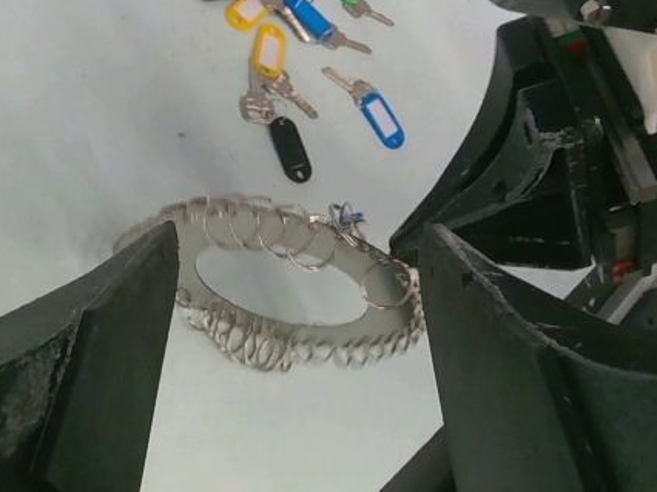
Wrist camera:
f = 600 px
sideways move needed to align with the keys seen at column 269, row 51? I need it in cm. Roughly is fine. left 2
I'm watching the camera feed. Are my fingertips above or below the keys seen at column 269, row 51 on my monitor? below
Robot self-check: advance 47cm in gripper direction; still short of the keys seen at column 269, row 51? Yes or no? no
